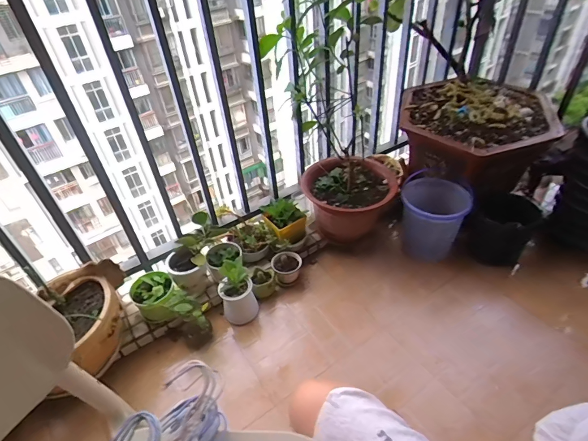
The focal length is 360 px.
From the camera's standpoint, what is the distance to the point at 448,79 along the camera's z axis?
125.0 cm

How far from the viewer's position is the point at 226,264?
104.0 centimetres

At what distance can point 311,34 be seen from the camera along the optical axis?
3.365ft

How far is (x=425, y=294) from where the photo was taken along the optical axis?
114.6 centimetres

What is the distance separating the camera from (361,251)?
121.9cm

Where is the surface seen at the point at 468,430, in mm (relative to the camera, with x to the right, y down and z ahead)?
(401, 482, 817)

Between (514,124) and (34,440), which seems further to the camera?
(514,124)

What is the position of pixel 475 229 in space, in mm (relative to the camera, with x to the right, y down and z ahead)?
(649, 31, 1274)

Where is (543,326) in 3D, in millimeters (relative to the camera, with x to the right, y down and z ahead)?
(681, 291, 973)

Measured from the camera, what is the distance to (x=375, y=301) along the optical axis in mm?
1118

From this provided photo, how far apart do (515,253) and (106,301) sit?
1355mm

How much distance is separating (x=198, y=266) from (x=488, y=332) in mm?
844

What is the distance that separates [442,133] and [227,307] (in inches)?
33.28

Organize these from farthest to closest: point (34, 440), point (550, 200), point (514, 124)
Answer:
point (550, 200)
point (514, 124)
point (34, 440)

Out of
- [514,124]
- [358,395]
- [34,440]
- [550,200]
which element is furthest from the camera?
[550,200]

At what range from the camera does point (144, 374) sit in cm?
100.6

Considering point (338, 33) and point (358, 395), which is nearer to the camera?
point (358, 395)

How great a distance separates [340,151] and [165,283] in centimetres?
69.4

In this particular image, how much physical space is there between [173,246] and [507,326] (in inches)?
38.73

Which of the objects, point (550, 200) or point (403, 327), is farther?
point (550, 200)

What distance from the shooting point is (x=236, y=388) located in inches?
37.95

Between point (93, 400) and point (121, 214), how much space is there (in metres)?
0.588

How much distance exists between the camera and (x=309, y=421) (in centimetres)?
55.9
